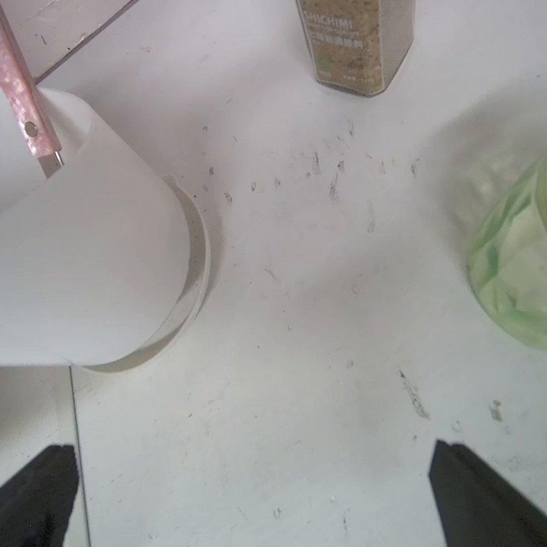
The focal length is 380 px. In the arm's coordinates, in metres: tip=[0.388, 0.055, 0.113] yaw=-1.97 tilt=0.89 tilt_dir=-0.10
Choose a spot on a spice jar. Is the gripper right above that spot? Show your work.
Spice jar: at (353, 1)
Where the gripper would land: (324, 435)
Gap right in the image ≈ 0.036 m
Gap up in the image ≈ 0.176 m
Image right, in the arm's axes = (cos(yaw), sin(yaw)) = (cos(-1.97), sin(-1.97)) = (-0.389, -0.921)
Image up, in the arm's axes = (-sin(yaw), cos(yaw)) = (0.921, -0.389)
Move = gap right × image right + gap up × image up = 0.036 × (-0.389, -0.921) + 0.176 × (0.921, -0.389) = (0.148, -0.102) m
New position = tip + move = (0.388, 0.055) + (0.148, -0.102) = (0.536, -0.047) m
Distance to move = √(0.148² + (-0.102)²) = 0.180 m
Lined up (within 0.02 m)? 0.180 ≥ 0.02, so no
